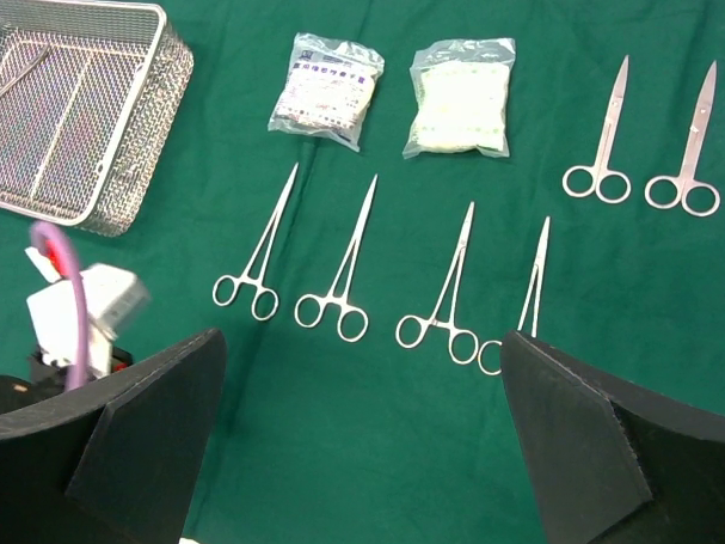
The point at (479, 77) sits 42 centimetres from the camera.
The point at (79, 539) lies at roughly 8 centimetres from the camera.
Checking the point at (404, 187) against the point at (51, 118), the one with less depth is the point at (404, 187).
